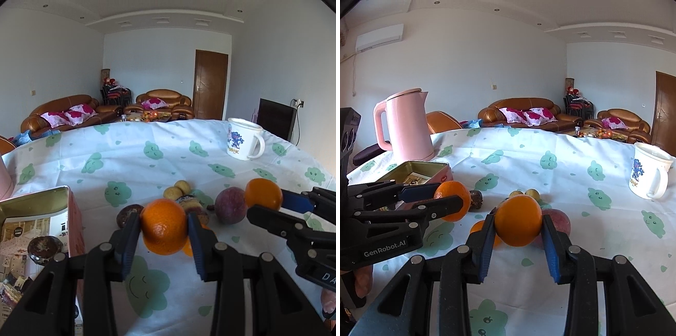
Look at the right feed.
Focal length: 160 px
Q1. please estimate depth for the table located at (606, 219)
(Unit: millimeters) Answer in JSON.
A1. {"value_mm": 199}

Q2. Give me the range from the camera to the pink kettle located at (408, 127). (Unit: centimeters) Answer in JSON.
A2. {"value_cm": 38}

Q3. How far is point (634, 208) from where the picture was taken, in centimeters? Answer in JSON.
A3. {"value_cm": 21}

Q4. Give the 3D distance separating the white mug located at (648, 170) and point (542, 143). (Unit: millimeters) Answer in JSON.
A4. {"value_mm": 275}

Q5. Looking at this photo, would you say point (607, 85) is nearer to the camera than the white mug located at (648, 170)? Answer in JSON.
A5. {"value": false}

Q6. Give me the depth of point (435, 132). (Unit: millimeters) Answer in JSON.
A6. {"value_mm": 1274}

